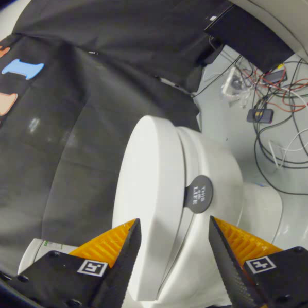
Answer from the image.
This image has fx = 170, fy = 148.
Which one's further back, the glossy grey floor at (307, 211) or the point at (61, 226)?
The point at (61, 226).
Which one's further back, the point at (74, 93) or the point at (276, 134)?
The point at (74, 93).
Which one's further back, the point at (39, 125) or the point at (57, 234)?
The point at (39, 125).
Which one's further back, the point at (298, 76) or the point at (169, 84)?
The point at (169, 84).
